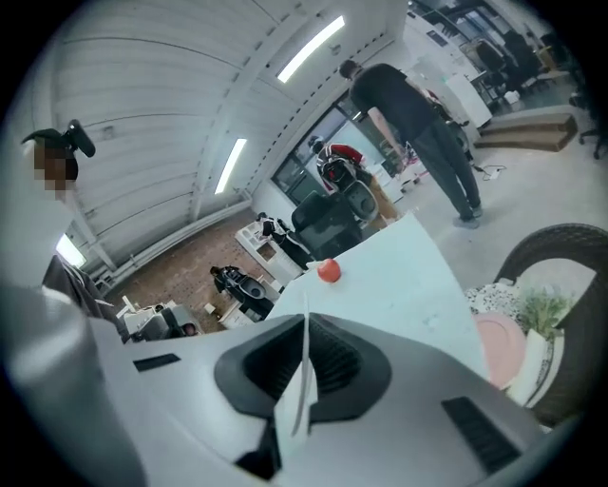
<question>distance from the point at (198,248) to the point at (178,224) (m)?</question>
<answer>0.75m</answer>
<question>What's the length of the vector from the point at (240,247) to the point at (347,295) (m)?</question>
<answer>3.67m</answer>
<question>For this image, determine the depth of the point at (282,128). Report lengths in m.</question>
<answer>2.80m</answer>
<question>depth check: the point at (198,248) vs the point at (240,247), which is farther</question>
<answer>The point at (240,247)</answer>
